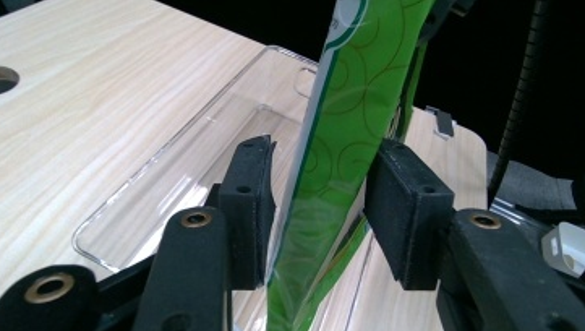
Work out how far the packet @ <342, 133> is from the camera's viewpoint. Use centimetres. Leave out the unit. 10.1
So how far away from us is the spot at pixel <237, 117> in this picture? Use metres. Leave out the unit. 0.389
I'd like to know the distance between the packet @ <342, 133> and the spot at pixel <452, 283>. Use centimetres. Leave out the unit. 4.7
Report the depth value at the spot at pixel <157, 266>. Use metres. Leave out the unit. 0.061
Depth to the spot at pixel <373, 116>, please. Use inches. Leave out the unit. 3.9
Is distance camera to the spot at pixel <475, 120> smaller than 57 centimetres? No
